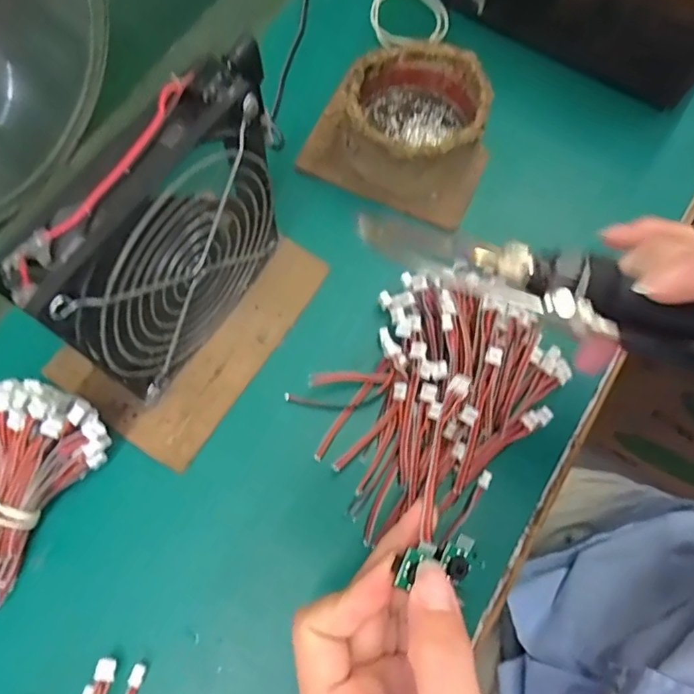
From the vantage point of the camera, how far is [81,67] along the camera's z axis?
30.6 cm

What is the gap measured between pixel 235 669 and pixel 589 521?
305 mm

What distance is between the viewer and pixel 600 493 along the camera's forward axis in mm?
449

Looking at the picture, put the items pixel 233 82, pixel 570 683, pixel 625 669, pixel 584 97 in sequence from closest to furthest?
pixel 233 82 → pixel 625 669 → pixel 570 683 → pixel 584 97

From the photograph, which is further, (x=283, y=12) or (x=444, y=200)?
(x=283, y=12)

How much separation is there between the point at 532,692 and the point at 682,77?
402 mm

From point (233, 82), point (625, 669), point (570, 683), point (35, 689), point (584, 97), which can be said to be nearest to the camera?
point (233, 82)

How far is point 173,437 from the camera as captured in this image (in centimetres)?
27.6

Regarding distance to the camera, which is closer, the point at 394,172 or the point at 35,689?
the point at 35,689

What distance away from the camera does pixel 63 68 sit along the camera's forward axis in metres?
0.304

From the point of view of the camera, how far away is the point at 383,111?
353mm

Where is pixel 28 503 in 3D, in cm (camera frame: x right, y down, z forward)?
(-15.1, 7.4, 24.5)

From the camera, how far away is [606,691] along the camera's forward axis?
0.278 m

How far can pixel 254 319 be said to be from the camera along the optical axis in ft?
0.994

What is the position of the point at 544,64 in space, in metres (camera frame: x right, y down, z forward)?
(0.136, -0.195, 0.379)

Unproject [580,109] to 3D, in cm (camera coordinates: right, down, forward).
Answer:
(16.3, -16.6, 38.5)

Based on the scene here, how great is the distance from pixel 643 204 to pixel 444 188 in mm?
181

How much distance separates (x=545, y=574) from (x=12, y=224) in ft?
1.431

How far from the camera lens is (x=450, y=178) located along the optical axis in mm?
326

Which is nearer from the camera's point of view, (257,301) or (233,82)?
(233,82)

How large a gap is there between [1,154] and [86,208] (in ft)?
0.557

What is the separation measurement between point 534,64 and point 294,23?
172 mm

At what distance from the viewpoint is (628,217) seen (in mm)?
419
